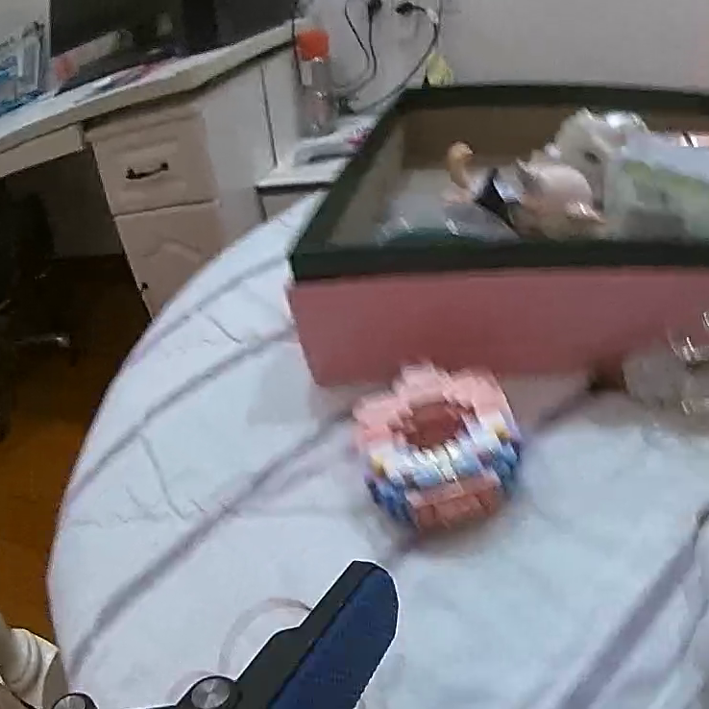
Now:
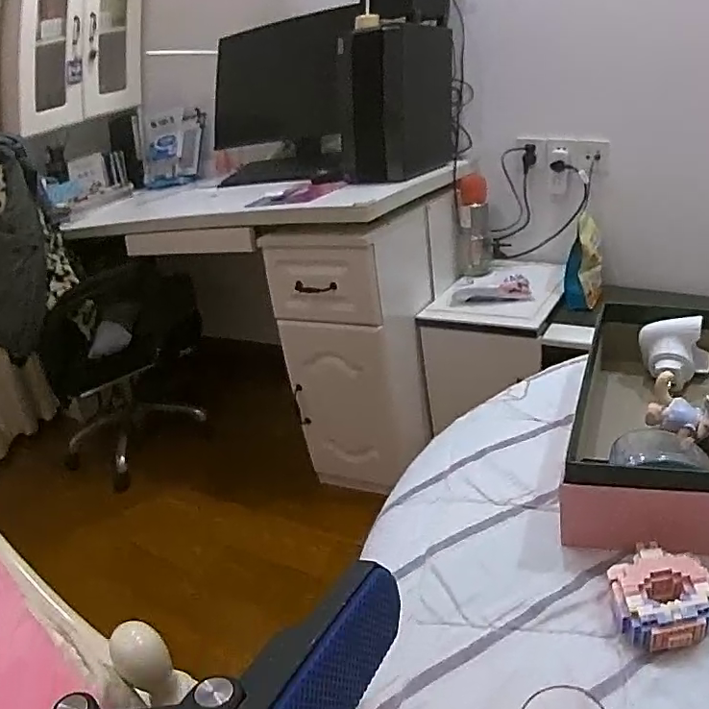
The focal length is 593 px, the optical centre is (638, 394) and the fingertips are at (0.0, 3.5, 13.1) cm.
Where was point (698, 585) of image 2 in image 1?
[486, 418]
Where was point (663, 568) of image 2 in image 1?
[433, 396]
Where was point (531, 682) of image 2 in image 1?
[241, 598]
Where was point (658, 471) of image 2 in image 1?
[431, 248]
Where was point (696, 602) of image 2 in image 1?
[480, 446]
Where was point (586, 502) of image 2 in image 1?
[330, 309]
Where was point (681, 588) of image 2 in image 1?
[461, 425]
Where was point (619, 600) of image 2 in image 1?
[364, 452]
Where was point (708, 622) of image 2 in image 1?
[504, 477]
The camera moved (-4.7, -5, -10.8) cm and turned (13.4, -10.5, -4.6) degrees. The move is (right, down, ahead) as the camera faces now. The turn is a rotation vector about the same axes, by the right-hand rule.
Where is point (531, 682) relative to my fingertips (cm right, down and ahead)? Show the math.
Same point in image 1: (241, 598)
Lens distortion: too large to triangulate
Depth by eye ≈ 25.0 cm
Right of the camera ≈ -5.0 cm
Down from the camera ≈ 13.4 cm
From the fingertips = (right, down, depth) - fingertips = (-5.0, 13.4, 25.0) - (0.0, 3.5, 13.1) = (-5.0, 9.9, 11.9) cm
If I closed now, would that point be between the fingertips? no
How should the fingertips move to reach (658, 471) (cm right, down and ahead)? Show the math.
Same point in image 1: (431, 248)
Lens distortion: too large to triangulate
Depth by eye ≈ 31.3 cm
Right of the camera = (x - centre x) × depth / focal length = (658 - 638) × 31.3 / 593 = 1.1 cm
Down from the camera = (y - centre y) × depth / focal length = (471 - 394) × 31.3 / 593 = 4.1 cm
From the fingertips = (right, down, depth) - fingertips = (1.1, 4.1, 31.3) - (0.0, 3.5, 13.1) = (1.1, 0.6, 18.2) cm
If I closed now, would that point be between the fingertips? no
